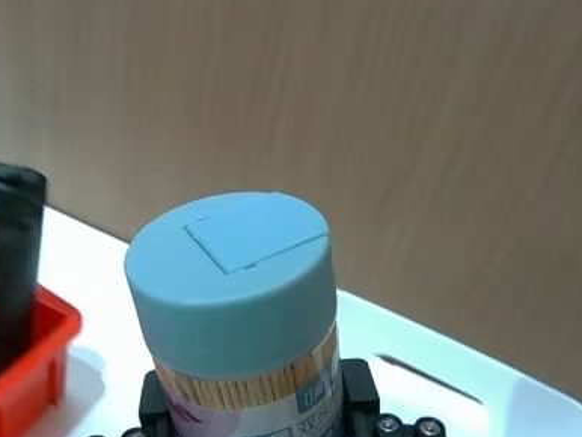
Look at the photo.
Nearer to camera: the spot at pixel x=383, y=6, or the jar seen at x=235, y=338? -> the jar seen at x=235, y=338
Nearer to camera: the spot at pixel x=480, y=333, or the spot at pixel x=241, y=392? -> the spot at pixel x=241, y=392
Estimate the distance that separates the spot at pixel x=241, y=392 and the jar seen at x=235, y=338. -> about 14 millimeters
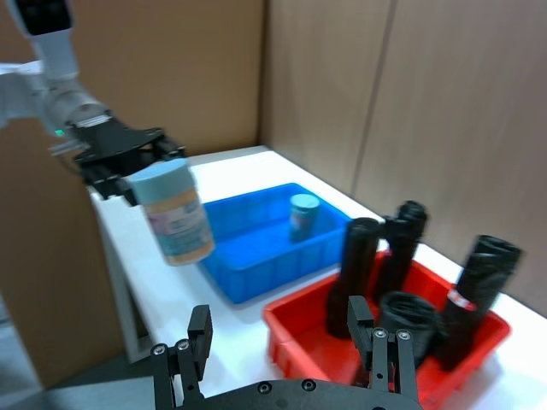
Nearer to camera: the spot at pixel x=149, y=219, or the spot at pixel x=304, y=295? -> the spot at pixel x=149, y=219
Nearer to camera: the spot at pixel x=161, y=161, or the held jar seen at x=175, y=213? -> the held jar seen at x=175, y=213
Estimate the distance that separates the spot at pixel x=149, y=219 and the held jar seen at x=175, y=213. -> about 25 millimeters
